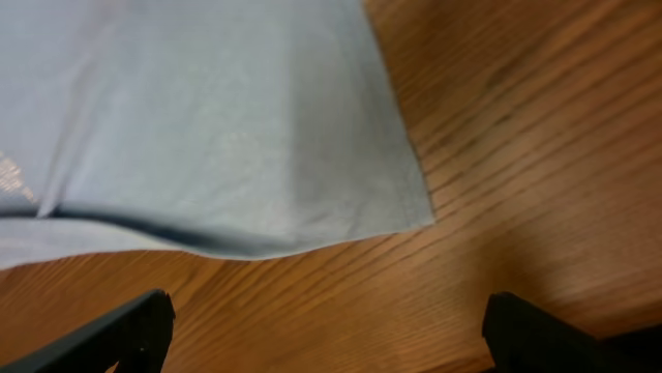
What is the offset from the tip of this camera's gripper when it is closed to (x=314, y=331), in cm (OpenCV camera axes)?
(-1.0, 8.0, 16.9)

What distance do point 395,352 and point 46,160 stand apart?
283 millimetres

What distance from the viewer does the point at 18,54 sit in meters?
0.181

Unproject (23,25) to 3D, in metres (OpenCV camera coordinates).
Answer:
(-0.158, -0.083, 0.172)

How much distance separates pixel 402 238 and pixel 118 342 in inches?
6.39

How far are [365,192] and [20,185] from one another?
23.8cm

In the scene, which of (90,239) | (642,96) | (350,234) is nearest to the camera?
(642,96)

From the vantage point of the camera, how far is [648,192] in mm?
168

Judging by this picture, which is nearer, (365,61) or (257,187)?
(365,61)

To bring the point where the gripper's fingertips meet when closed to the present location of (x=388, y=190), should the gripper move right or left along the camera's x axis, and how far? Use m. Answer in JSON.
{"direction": "right", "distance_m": 0.034}

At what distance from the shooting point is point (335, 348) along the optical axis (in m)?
0.271

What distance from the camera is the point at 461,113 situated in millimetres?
163

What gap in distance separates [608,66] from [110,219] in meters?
0.298

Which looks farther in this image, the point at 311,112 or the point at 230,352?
the point at 230,352

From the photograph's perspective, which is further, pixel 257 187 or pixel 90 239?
pixel 90 239

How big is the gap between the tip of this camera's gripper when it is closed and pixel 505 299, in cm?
4.7

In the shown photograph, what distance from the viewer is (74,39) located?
0.172 meters

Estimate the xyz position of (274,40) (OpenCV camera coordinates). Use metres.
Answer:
(-0.025, -0.068, 0.158)

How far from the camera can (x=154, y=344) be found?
8.6 cm

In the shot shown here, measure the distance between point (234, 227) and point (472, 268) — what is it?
0.154 meters

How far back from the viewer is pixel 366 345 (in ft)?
0.863

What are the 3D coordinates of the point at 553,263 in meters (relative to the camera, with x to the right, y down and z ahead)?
(0.135, 0.047, 0.198)

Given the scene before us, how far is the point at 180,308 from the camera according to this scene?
0.904 ft

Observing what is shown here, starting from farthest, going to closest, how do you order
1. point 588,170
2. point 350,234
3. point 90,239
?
point 90,239
point 350,234
point 588,170

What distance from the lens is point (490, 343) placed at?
3.65 inches

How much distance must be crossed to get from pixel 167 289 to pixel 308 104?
0.196 meters

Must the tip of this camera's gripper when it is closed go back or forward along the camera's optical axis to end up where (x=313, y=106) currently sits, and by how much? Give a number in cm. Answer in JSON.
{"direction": "forward", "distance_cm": 7.6}
